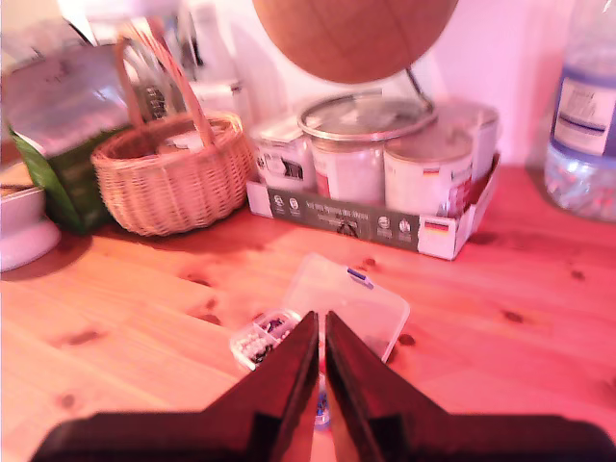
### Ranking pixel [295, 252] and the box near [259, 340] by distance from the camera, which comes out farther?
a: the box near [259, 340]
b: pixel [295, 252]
b

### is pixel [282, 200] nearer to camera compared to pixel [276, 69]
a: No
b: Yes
b

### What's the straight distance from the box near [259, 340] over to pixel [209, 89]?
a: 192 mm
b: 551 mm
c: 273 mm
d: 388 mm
b

